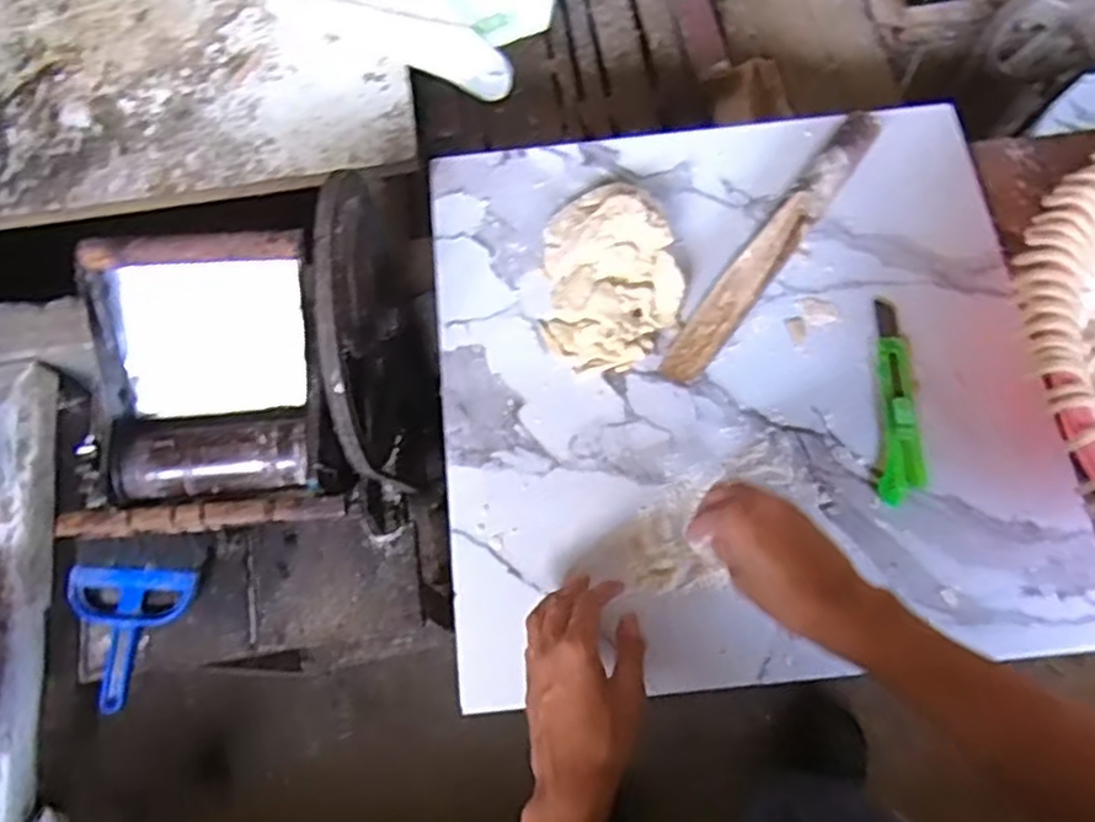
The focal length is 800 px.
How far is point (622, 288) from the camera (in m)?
0.660
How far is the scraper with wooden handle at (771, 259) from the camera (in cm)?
70.1
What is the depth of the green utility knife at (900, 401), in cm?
65.8
